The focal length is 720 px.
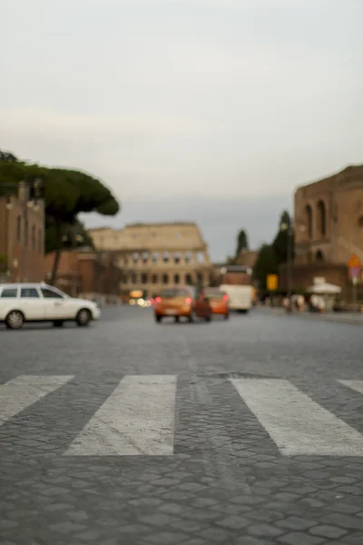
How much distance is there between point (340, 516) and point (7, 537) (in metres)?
1.71

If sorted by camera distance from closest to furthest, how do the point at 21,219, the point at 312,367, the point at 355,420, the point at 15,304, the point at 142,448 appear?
the point at 142,448, the point at 355,420, the point at 312,367, the point at 15,304, the point at 21,219

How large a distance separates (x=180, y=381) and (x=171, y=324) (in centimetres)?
2091

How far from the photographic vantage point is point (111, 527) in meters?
3.63

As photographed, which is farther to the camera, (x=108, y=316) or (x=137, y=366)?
(x=108, y=316)

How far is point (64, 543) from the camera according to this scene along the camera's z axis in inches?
133

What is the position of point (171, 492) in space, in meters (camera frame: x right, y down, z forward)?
(-0.06, 1.29, 4.26)

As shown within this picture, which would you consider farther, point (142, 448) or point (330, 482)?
point (142, 448)

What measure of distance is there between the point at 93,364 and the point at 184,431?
6.49 meters

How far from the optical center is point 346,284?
7562cm

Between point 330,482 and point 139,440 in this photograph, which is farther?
point 139,440

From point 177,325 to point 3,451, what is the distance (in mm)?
24445

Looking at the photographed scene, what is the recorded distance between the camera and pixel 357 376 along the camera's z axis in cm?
1077

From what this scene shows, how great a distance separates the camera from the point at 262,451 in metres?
5.41

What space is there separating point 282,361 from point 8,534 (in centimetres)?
988

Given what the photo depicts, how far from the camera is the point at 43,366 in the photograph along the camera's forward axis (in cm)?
1211

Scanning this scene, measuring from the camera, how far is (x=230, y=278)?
62719 millimetres

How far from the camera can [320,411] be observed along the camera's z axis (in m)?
7.26

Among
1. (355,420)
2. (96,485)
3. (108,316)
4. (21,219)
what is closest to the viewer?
(96,485)

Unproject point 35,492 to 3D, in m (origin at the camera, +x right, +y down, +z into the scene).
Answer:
(-0.86, 1.30, 4.28)

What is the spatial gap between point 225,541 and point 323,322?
32.6 meters

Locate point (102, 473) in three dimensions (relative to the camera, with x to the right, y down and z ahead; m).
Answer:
(-0.52, 1.31, 4.73)

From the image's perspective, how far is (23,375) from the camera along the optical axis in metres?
10.6
